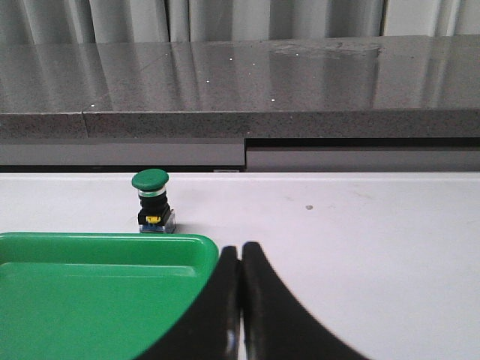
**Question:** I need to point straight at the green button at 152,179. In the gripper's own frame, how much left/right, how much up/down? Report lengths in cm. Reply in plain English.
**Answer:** Shift 9.2 cm left and 7.2 cm down.

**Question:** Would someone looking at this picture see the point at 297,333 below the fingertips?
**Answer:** Yes.

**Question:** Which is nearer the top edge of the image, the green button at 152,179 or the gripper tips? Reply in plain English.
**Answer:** The green button at 152,179 is nearer the top of the image than the gripper tips.

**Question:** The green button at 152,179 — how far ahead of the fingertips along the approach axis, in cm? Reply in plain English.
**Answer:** About 26.1 cm, forward only.

